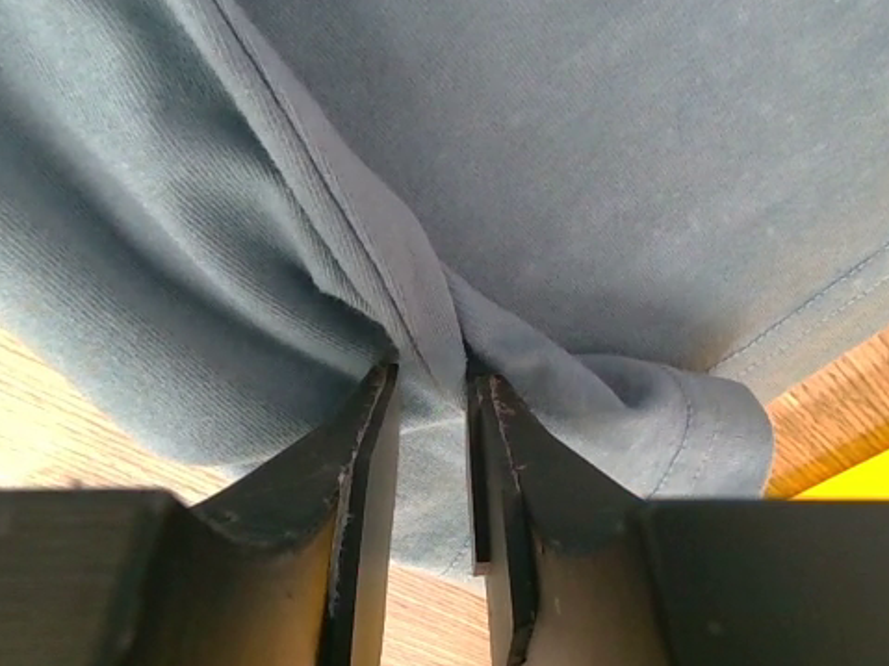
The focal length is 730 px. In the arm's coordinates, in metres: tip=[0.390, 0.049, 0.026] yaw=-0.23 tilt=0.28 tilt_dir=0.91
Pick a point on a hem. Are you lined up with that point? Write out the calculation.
Hem: pixel (427, 310)
Spot straight below the gripper: (433, 379)
Error right in the picture ~ -0.001 m
Error up in the picture ~ 0.017 m
Picture right, in the arm's axes = (cos(yaw), sin(yaw)) = (cos(-0.23), sin(-0.23)) = (0.974, -0.228)
Picture up, in the arm's axes = (-sin(yaw), cos(yaw)) = (0.228, 0.974)
Move = error right * picture right + error up * picture up = -0.001 * (0.974, -0.228) + 0.017 * (0.228, 0.974) = (0.003, 0.017) m
New position = tip + move = (0.390, 0.049) + (0.003, 0.017) = (0.393, 0.066) m
Length of the move = sqrt(0.003**2 + 0.017**2) = 0.017 m
Lined up (within 0.02 m)? 0.017 < 0.02, so yes
